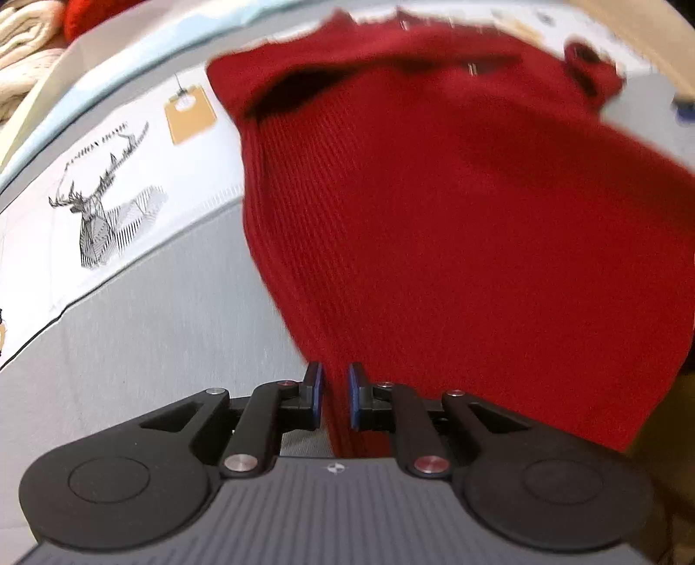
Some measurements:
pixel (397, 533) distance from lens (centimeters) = 4.1
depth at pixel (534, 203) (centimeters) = 21.3
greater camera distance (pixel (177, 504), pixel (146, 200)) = pixel (146, 200)
